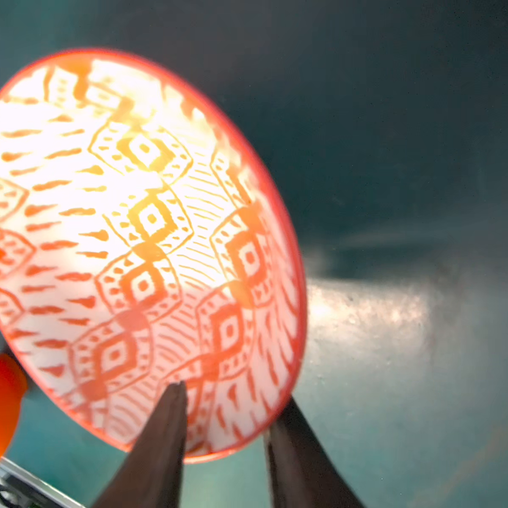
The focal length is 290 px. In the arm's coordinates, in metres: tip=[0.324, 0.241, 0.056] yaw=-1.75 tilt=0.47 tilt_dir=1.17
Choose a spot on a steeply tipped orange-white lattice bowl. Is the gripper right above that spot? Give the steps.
Steeply tipped orange-white lattice bowl: at (136, 228)
Spot straight below the gripper: (230, 408)
Offset right in the image ≈ -0.050 m
Offset up in the image ≈ 0.046 m
Image right, in the arm's axes = (cos(yaw), sin(yaw)) = (cos(-1.75), sin(-1.75)) = (-0.178, -0.984)
Image up, in the arm's axes = (-sin(yaw), cos(yaw)) = (0.984, -0.178)
Move = offset right * image right + offset up * image up = -0.050 * (-0.178, -0.984) + 0.046 * (0.984, -0.178) = (0.054, 0.041) m
Target = tip + move = (0.324, 0.241) + (0.054, 0.041) = (0.378, 0.282) m
Distance to move = sqrt(0.054^2 + 0.041^2) = 0.068 m
Lined up (within 0.02 m)? 0.068 >= 0.02, so no
